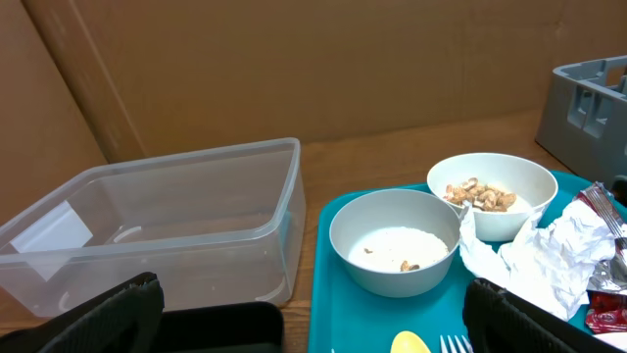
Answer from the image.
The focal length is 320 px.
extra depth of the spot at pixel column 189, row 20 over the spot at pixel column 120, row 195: 0.099 m.
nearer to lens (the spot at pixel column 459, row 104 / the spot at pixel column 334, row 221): The spot at pixel column 334, row 221.
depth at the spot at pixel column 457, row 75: 0.554 m.
